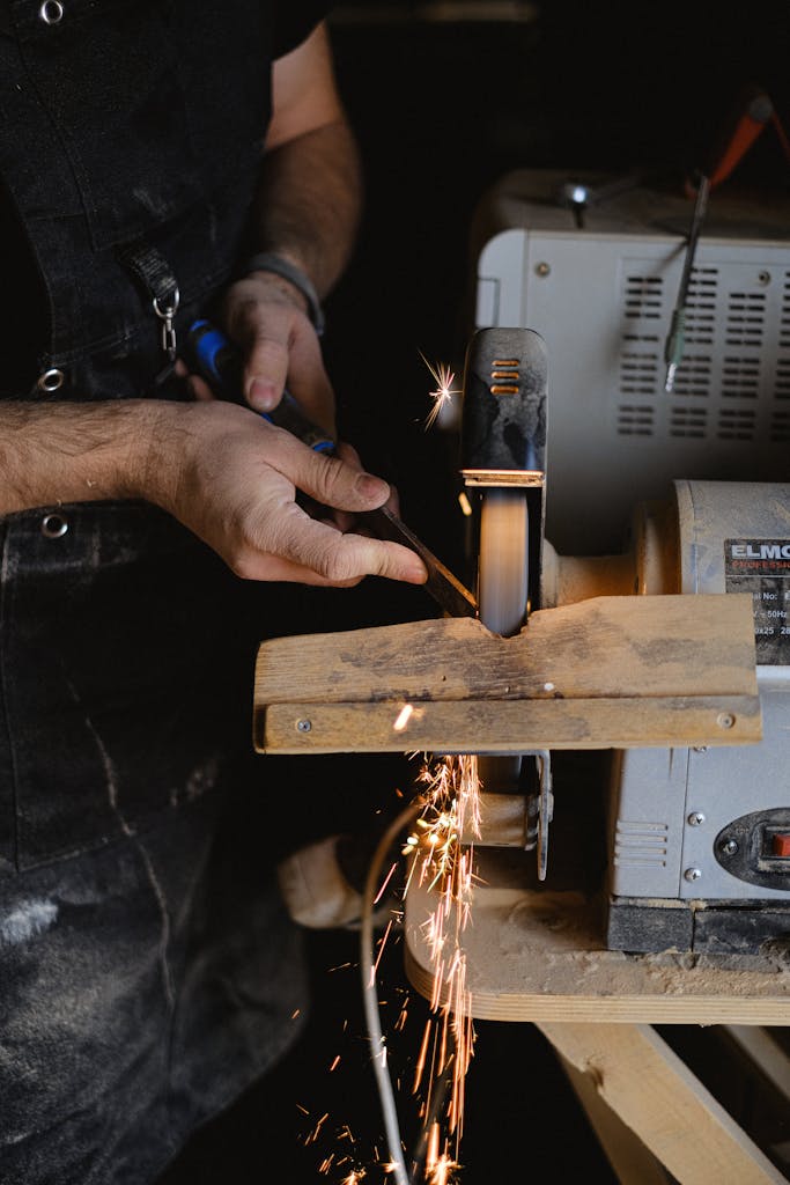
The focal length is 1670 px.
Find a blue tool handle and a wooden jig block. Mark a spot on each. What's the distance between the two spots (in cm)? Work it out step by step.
Blue tool handle: at (229, 383), depth ~ 111.3 cm
Wooden jig block: at (521, 683), depth ~ 84.7 cm
Gap in the image plane ~ 25.5 cm
Depth gap = 111.3 - 84.7 = 26.6 cm
Straight-line distance = sqrt(gap in the image plane**2 + depth gap**2) = sqrt(25.5**2 + 26.6**2) = 36.8 cm
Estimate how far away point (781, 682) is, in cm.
87.7
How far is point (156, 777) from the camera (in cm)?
117.7
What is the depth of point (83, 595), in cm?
110.0
